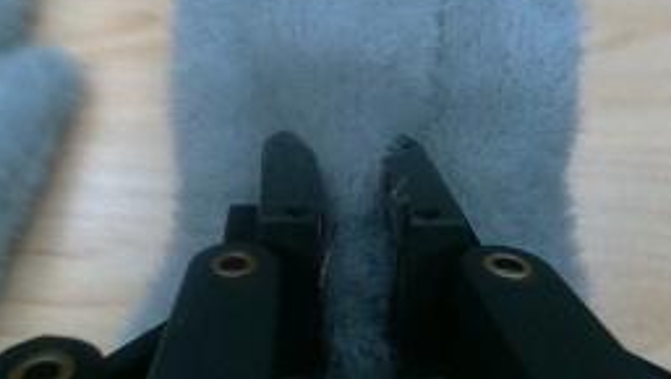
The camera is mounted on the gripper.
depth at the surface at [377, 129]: 105 mm
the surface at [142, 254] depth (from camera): 174 mm
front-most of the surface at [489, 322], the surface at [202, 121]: The surface at [489, 322]
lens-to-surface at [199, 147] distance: 114 mm
